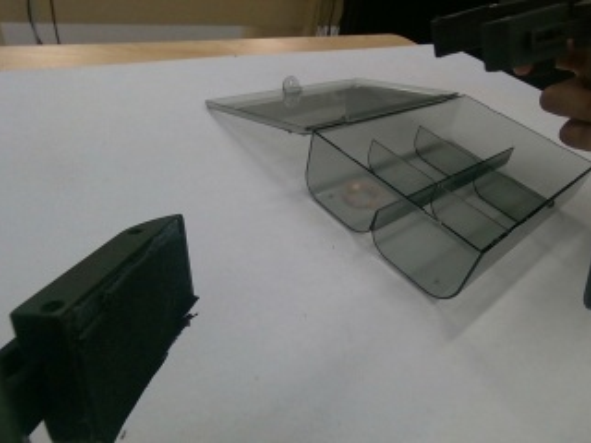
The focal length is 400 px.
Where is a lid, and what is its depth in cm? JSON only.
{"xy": [311, 107], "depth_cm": 35.6}
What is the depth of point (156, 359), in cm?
7.1
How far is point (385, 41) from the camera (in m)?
0.667
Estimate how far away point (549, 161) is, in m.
0.321
